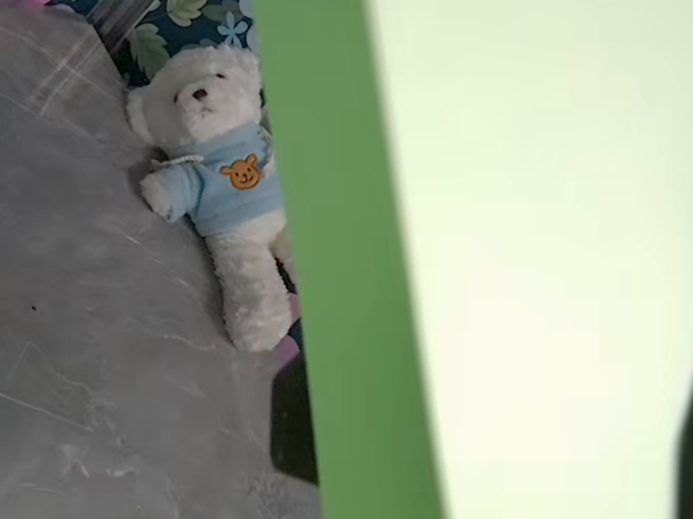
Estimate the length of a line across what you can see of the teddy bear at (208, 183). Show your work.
Actual size ≈ 29.8 cm
Edges: (185, 50), (238, 347)
Apparent size = sqrt((238 - 185)^2 + (347 - 50)^2) = 302 px
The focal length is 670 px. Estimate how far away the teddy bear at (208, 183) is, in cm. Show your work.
Depth = focal length * actual size / apparent size = 670 * 29.8 / 302 = 66.1 cm
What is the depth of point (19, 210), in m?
0.548
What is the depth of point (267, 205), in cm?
70.4
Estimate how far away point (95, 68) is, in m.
0.724
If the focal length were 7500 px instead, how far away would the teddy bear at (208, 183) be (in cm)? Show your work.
Depth = focal length * actual size / apparent size = 7500 * 29.8 / 302 = 740.1 cm
